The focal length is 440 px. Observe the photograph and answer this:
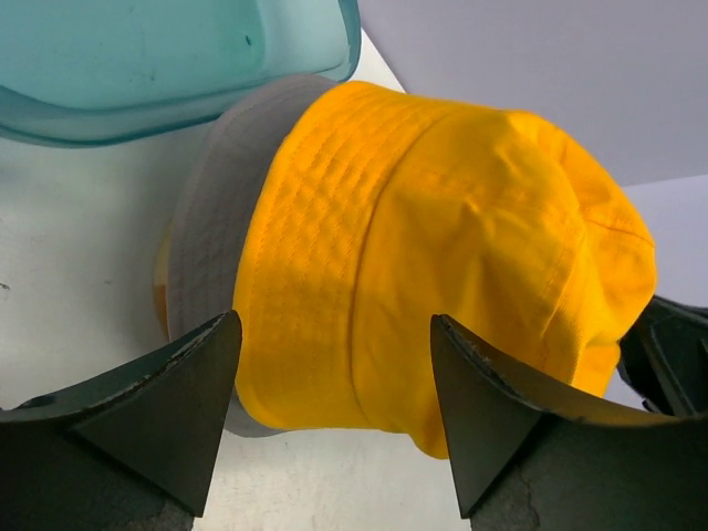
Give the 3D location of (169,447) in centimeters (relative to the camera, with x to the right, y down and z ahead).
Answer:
(-3.9, 3.7, 9.1)

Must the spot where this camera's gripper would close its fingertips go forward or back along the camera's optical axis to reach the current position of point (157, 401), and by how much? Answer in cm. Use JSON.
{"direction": "back", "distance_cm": 6.4}

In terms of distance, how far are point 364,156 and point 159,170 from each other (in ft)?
0.575

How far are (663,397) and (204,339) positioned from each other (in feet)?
0.944

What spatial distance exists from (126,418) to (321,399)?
0.414ft

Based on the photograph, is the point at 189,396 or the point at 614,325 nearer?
the point at 189,396

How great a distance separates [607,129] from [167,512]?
0.875 m

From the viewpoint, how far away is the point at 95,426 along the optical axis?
0.214 feet

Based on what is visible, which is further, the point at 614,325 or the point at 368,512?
the point at 368,512

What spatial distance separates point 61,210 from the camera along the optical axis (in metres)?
0.242

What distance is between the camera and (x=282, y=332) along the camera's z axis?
0.619 ft

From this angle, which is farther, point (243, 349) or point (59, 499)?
point (243, 349)

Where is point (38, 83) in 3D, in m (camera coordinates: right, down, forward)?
(-0.172, -0.103, 0.236)

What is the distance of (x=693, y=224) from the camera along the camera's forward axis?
84.7 centimetres

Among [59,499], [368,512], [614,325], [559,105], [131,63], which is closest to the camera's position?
[59,499]

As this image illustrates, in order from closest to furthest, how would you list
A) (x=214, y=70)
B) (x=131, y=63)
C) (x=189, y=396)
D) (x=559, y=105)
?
(x=189, y=396), (x=131, y=63), (x=214, y=70), (x=559, y=105)

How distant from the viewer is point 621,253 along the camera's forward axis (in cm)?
22.0

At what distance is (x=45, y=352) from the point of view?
22.9 centimetres

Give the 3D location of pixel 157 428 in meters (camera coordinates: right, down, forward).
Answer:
(-0.038, 0.031, 0.085)

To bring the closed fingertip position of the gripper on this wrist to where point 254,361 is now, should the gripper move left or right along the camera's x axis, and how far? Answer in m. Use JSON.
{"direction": "left", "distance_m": 0.037}

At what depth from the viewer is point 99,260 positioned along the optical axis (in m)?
0.257

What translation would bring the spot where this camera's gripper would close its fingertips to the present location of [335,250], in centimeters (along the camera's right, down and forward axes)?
(-0.2, -2.6, 3.7)

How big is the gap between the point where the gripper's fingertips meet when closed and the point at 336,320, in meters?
0.038

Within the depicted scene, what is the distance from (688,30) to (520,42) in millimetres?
203

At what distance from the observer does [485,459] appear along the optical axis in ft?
0.292

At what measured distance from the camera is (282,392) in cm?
19.3

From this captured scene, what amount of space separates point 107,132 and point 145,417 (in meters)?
0.149
